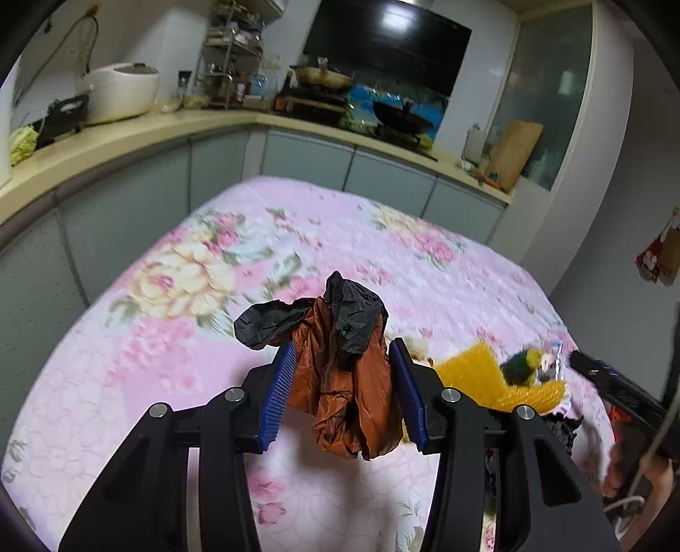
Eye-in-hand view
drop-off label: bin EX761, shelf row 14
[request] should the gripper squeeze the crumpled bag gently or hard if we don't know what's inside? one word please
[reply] gently
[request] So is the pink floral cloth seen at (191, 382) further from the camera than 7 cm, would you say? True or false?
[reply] True
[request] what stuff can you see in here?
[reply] there's a crumpled black and brown plastic bag, a yellow textured item, a floral tablecloth, a white rice cooker, some pans, a cutting board and a couple of black grippers.
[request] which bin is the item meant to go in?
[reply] it's meant to go in bin EX761.
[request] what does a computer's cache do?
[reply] it keeps recently or often used data close at hand so it can be fetched faster.
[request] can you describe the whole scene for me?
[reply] it's a kitchen with a curved counter running behind a table covered in a flowery cloth. black gripper jaws are in the foreground around a crumpled plastic bag, with a few other bits lying on the table. cookware sits on the stove at the back, and part of someone's hand shows at the right edge.
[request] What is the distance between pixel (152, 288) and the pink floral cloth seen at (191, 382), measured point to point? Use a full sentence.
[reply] From pixel (152, 288) to the pink floral cloth seen at (191, 382) it is 10.1 cm.
